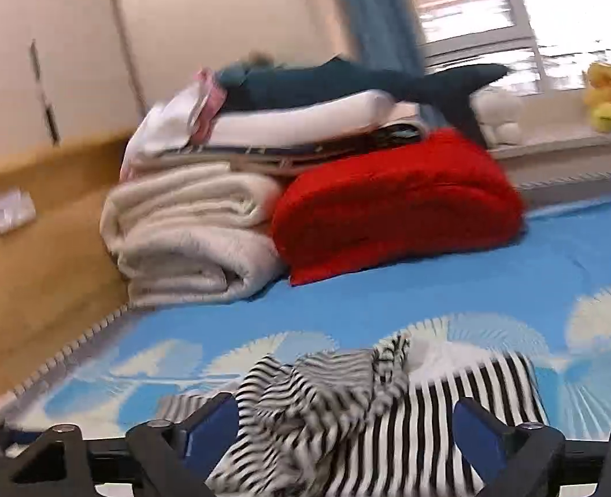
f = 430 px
Depth comparison of the surface at (x=547, y=47) and the surface at (x=182, y=121): the farther is the surface at (x=547, y=47).
Out of the surface at (x=608, y=257) and the surface at (x=23, y=44), closest to the camera is the surface at (x=608, y=257).
From the camera's viewpoint, the closer of the surface at (x=51, y=50) and the surface at (x=468, y=29) is the surface at (x=51, y=50).
The image puts the surface at (x=289, y=46) at a depth of 1.49 meters.
Straight-line distance, the surface at (x=289, y=46) to the surface at (x=468, y=29): 1.00 meters.
